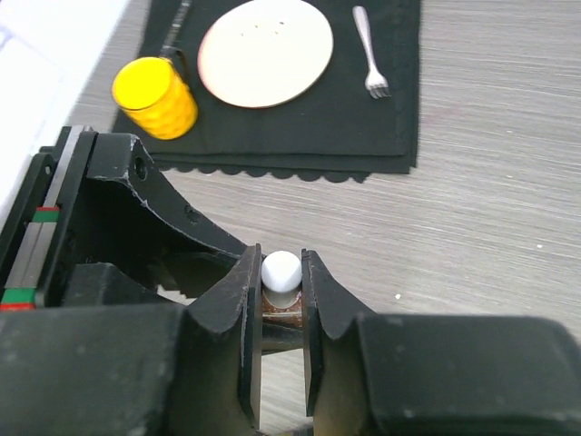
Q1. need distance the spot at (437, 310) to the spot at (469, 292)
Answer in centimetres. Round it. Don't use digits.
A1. four centimetres

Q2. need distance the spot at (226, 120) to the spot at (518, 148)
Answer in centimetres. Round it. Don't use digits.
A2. forty centimetres

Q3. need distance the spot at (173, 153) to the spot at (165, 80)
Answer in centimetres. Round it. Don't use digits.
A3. ten centimetres

